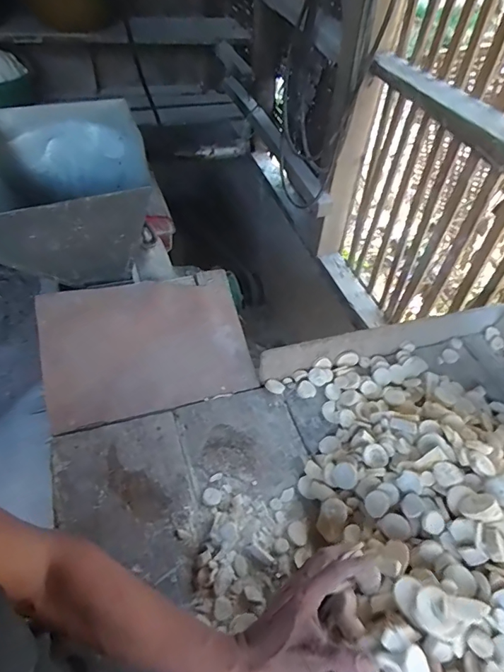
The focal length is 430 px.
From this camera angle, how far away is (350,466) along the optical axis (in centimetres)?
58.4

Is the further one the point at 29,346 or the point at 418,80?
the point at 29,346

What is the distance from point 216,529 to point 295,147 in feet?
4.222

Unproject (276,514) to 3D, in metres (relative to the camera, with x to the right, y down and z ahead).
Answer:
(0.031, 0.232, 0.569)

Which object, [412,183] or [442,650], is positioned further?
[412,183]

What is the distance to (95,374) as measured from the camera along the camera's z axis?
64.6cm

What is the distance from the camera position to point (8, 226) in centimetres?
52.2

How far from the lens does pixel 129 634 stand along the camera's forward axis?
392 millimetres

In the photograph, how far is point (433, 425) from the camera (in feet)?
1.963

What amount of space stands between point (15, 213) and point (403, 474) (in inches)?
22.46

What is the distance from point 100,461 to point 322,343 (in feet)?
1.243

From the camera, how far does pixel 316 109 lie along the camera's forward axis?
4.382 feet

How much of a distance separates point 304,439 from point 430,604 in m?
0.267

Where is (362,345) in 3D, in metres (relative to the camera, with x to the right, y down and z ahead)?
(0.189, 0.015, 0.740)

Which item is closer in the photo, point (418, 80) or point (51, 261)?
point (51, 261)

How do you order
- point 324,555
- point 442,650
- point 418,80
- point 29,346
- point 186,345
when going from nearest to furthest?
point 442,650
point 324,555
point 186,345
point 418,80
point 29,346

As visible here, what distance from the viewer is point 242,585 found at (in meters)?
0.515

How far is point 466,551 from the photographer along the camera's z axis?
0.466 meters

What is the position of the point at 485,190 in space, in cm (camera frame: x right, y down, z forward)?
(48.4, -30.2, 89.0)

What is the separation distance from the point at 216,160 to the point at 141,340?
4.149 feet

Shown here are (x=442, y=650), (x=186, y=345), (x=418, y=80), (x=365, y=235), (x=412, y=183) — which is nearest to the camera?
(x=442, y=650)

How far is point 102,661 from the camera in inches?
17.94

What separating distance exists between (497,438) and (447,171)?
2.155 ft
